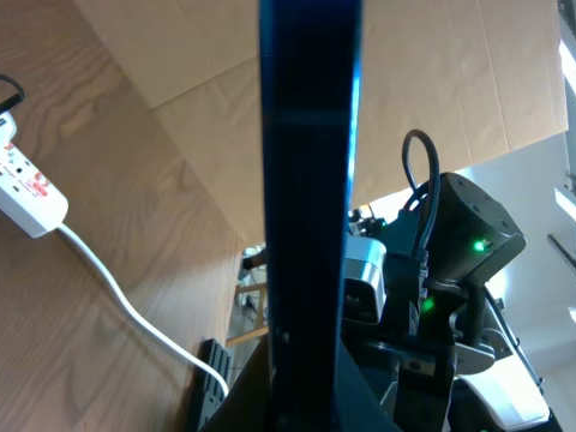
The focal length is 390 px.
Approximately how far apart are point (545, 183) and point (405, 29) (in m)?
3.80

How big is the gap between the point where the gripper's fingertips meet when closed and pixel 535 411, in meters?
0.40

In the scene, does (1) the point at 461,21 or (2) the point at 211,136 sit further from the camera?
(2) the point at 211,136

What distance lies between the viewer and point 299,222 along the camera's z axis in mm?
54

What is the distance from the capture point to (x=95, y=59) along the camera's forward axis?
0.71 metres

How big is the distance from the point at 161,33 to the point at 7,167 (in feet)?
1.41

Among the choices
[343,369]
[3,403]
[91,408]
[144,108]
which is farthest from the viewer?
[144,108]

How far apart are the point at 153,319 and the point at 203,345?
0.13m

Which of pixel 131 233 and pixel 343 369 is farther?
pixel 131 233

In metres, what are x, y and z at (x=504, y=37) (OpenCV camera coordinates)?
(0.395, -0.325, 0.689)

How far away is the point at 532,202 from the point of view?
12.565ft

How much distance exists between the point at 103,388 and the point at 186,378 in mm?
164

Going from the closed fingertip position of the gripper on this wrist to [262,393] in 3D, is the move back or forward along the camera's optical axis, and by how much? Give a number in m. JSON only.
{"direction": "back", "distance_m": 0.029}

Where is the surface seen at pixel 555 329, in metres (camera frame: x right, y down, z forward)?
(3.150, 1.338, 4.429)

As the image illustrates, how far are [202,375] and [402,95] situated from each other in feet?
2.07

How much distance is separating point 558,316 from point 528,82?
15.509ft

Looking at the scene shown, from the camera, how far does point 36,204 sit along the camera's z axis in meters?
0.45

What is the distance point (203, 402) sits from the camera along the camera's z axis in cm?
59.3

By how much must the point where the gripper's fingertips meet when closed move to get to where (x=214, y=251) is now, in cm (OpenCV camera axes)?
(-16.2, 4.3, 76.1)

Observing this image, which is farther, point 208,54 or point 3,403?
point 208,54

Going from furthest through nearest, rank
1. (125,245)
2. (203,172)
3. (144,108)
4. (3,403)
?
1. (203,172)
2. (144,108)
3. (125,245)
4. (3,403)

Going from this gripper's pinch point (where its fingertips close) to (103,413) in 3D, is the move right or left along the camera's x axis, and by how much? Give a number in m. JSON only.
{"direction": "left", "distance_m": 0.217}

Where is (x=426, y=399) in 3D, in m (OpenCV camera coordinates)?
(0.074, 0.097, 0.202)

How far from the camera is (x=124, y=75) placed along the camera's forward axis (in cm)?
78.6

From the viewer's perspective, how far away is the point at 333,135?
4.9 cm

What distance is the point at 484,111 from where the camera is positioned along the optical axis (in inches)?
30.39

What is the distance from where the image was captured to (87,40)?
0.71 meters
